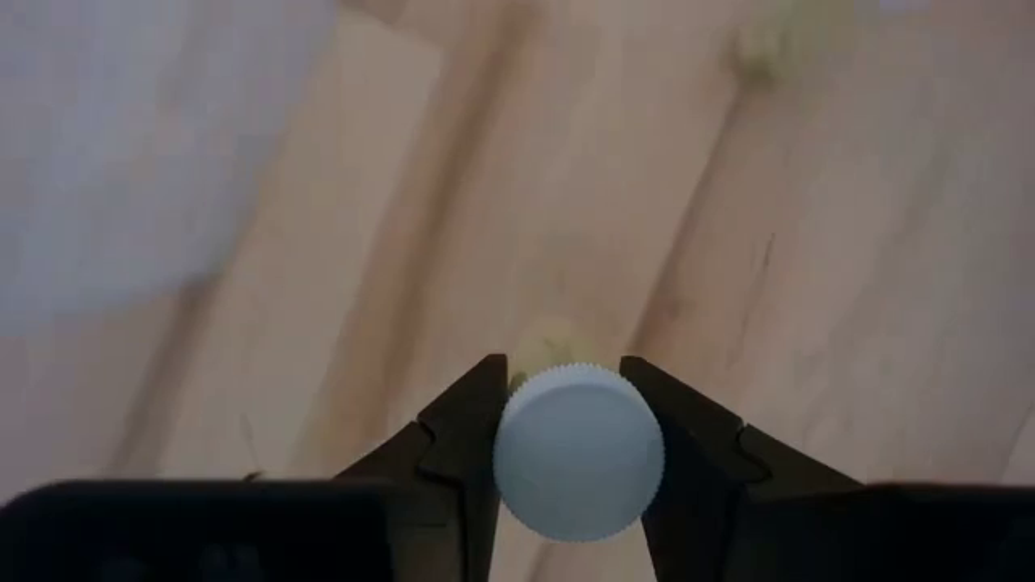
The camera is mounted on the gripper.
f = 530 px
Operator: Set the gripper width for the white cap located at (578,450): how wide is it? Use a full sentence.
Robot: The breadth of the white cap located at (578,450) is about 2.5cm.
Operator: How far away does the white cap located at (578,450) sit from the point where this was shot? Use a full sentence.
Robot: The white cap located at (578,450) has a depth from the camera of 7.7cm.
